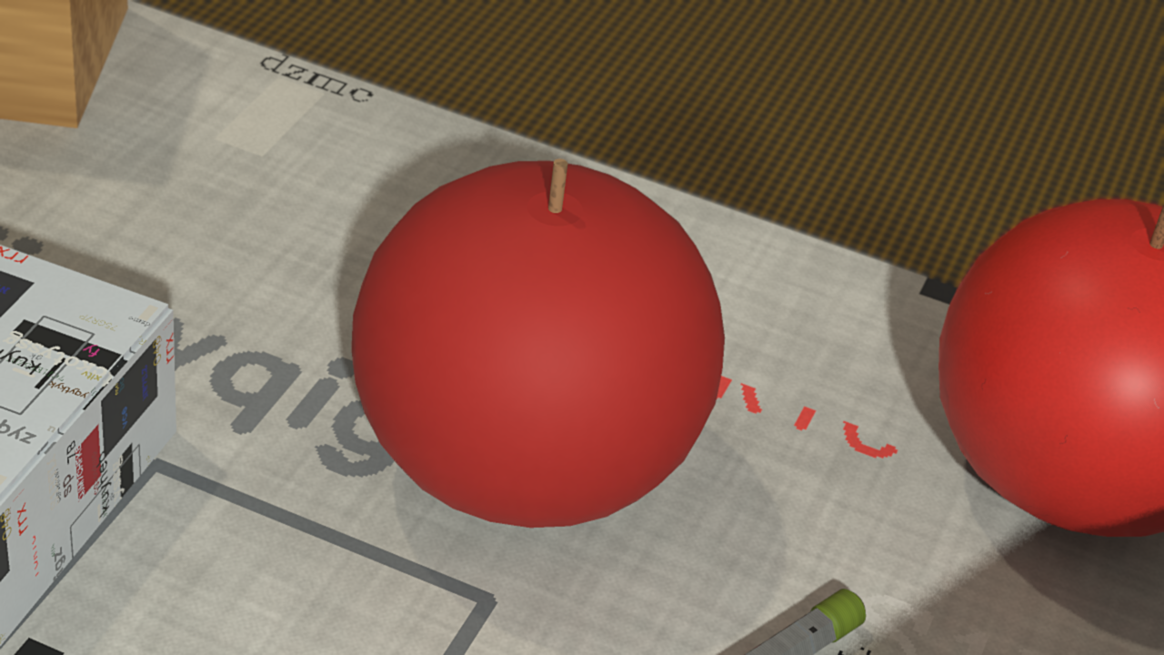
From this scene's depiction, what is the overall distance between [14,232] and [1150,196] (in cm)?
136.4

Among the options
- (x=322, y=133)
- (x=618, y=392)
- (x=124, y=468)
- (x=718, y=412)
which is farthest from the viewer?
(x=322, y=133)

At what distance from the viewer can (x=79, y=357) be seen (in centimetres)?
38.2

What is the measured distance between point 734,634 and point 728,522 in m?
0.029

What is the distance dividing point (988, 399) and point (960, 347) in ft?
0.043

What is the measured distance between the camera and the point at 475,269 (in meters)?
0.369

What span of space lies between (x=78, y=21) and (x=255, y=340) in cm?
9.2

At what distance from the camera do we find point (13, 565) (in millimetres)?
366

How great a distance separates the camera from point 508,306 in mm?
365

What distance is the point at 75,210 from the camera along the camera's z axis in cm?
46.5

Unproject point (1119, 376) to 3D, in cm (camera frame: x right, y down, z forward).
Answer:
(9.7, 0.9, 38.1)

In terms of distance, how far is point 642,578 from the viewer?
0.400 metres

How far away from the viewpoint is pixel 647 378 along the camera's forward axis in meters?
0.370

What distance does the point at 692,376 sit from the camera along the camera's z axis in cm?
37.8

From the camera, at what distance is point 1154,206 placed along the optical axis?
0.408m

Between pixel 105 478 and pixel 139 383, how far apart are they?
1.9cm

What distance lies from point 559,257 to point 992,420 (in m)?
0.090

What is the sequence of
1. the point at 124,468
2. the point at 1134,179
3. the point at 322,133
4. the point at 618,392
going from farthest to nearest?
the point at 1134,179
the point at 322,133
the point at 124,468
the point at 618,392

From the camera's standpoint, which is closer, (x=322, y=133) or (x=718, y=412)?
(x=718, y=412)

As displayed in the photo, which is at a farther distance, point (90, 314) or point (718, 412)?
point (718, 412)

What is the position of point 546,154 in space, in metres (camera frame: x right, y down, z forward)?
(-0.008, -0.041, 0.499)

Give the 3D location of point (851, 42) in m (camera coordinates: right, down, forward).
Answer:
(0.232, -0.246, 1.815)

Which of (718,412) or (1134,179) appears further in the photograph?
(1134,179)
